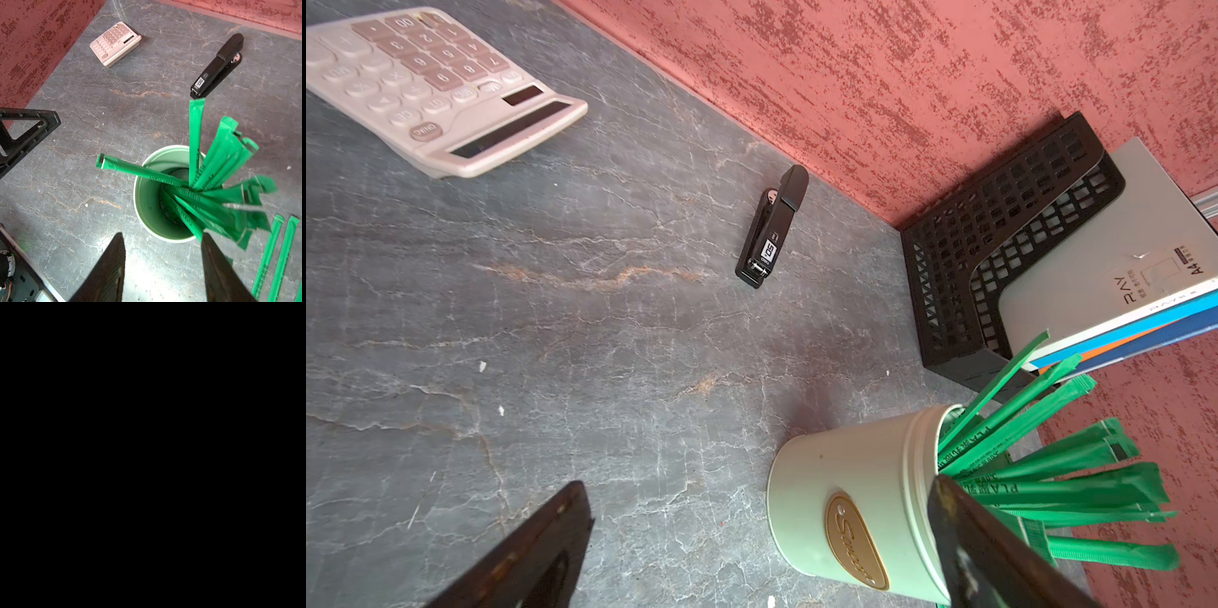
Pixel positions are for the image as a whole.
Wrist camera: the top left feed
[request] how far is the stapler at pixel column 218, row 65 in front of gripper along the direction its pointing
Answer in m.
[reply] The stapler at pixel column 218, row 65: 0.336 meters.
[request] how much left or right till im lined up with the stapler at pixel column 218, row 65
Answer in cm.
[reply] Around 11.2 centimeters to the right.
